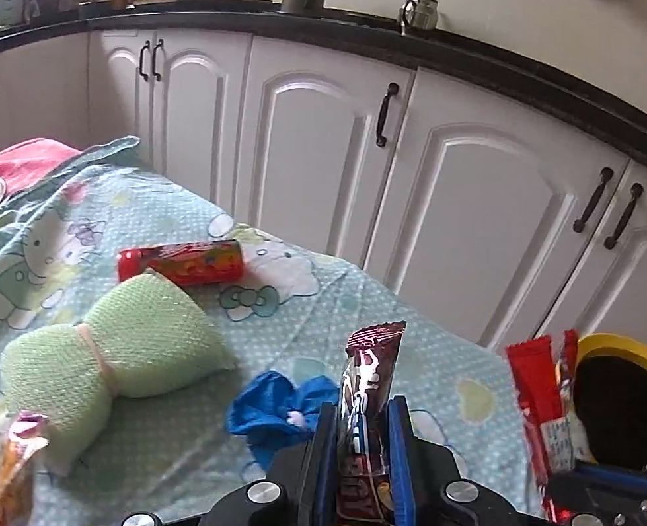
camera distance difference the red wrapper at (537, 395) vs the brown snack wrapper at (369, 375) (centimeters) ... 3
depth of the red tube packet at (180, 263) (centimeters) ... 27
depth to the surface at (316, 357) (centimeters) ... 25
farther item, the surface at (590, 238) vs the surface at (437, 134) ... surface at (437, 134)
the surface at (541, 130) depth from viewpoint (centimeters) ... 57
